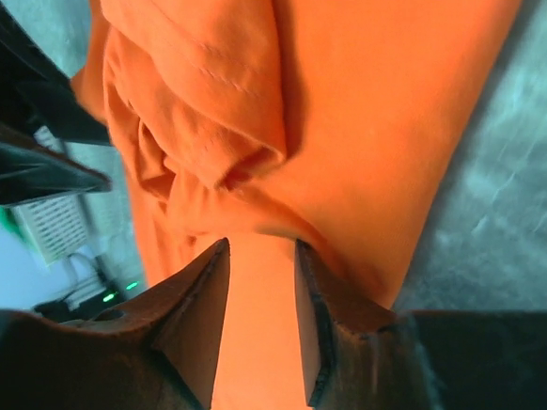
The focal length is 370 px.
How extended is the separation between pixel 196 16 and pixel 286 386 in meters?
0.18

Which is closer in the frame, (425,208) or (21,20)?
(425,208)

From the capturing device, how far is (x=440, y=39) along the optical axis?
0.08m

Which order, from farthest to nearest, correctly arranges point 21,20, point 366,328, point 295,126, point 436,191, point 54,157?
point 21,20 → point 54,157 → point 295,126 → point 436,191 → point 366,328

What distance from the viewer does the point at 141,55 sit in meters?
0.14

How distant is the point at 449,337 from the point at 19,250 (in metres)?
0.98

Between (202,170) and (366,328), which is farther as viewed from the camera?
(202,170)

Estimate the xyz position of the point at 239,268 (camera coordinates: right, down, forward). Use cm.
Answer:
(-1.7, 3.1, 18.1)

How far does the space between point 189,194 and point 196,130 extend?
44 mm

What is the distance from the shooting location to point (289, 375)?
0.633 ft

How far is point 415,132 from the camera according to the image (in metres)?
0.09

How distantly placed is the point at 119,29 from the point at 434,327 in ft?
0.50

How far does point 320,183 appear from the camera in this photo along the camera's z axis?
0.396ft

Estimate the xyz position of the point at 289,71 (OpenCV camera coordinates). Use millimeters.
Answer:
(5, -41, 114)

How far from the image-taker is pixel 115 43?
0.15 metres

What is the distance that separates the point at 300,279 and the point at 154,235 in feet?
0.53

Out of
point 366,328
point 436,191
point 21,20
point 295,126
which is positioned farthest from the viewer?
point 21,20

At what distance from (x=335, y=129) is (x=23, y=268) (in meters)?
0.96

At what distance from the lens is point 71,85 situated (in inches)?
9.03

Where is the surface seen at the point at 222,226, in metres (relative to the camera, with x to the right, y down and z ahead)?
(-0.022, 0.009, 0.161)

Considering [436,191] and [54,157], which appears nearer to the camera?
[436,191]

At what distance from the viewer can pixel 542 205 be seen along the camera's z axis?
0.08m

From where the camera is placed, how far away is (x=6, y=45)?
0.22m
